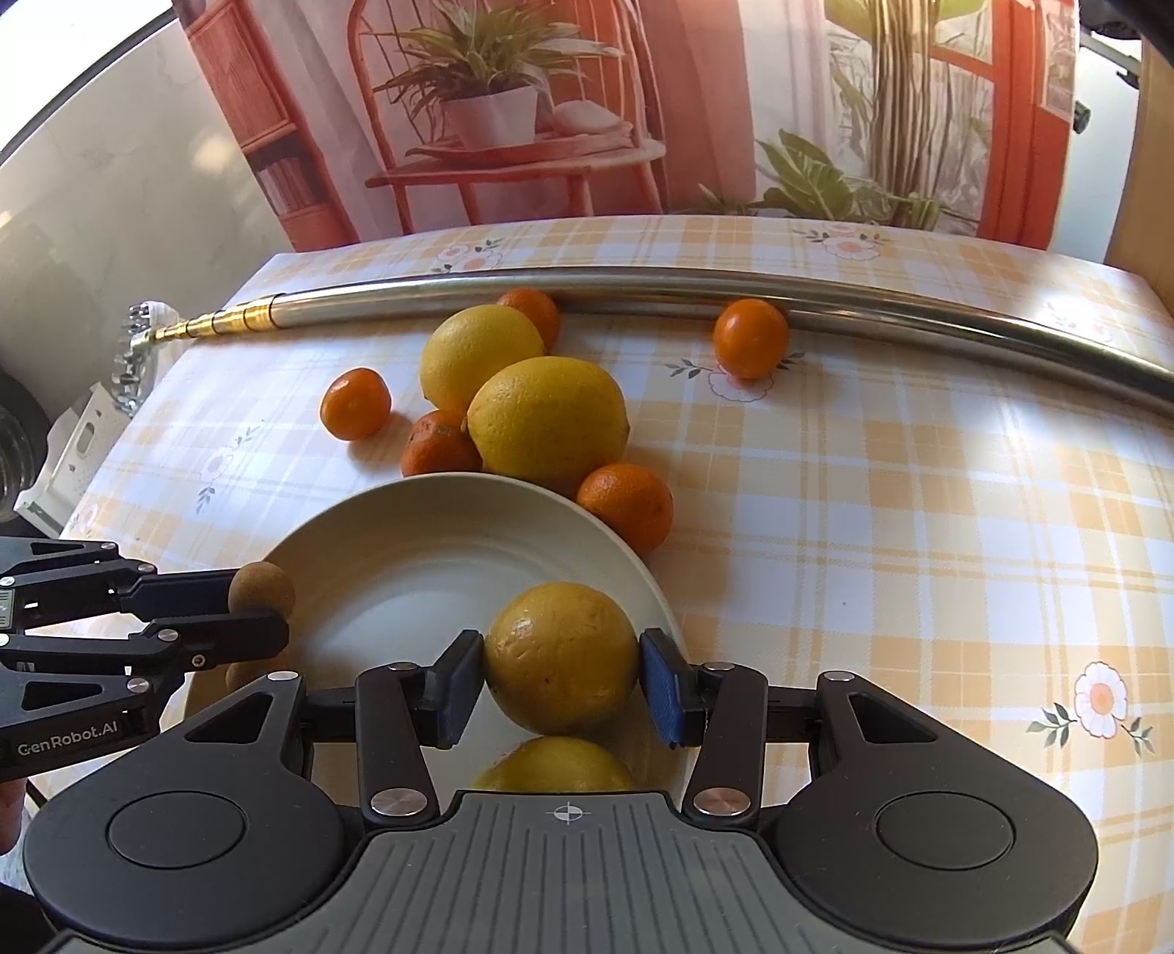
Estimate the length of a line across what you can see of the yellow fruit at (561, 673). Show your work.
Real size ≈ 3.9 cm
Endpoints: (561, 581), (561, 735)
Size in pixels = 735 - 581 = 154 px
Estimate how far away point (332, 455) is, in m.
0.285
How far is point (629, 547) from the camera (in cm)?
19.2
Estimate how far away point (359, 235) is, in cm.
81.9
